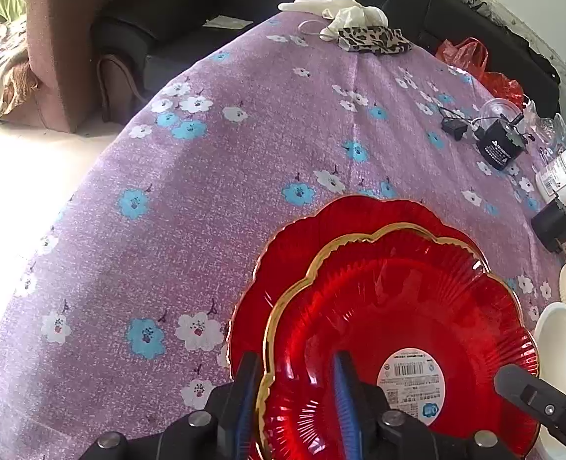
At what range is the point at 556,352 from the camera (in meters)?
0.194

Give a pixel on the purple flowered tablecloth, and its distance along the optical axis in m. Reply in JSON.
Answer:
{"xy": [202, 168], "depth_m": 0.209}

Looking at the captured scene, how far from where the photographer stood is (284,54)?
0.327m

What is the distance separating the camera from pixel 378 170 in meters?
0.261

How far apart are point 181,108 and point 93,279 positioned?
0.153 metres

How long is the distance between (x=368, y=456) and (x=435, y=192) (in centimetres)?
27.0

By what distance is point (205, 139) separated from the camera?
0.221 m

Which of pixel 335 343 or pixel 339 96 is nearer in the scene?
pixel 335 343

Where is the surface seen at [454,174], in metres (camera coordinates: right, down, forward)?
(0.192, -0.070, 0.306)

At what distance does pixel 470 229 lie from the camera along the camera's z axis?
26.8 cm

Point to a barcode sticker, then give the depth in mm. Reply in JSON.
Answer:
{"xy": [411, 386], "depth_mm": 128}

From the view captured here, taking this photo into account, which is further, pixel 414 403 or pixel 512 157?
pixel 512 157

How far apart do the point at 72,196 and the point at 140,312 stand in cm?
10.6

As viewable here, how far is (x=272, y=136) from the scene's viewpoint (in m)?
0.244

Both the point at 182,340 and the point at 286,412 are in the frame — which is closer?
the point at 286,412

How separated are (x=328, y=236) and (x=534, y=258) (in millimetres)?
306

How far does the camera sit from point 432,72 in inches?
17.76

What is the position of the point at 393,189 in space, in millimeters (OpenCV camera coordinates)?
(96, -38, 256)

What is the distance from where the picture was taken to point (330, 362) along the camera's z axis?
12.4cm
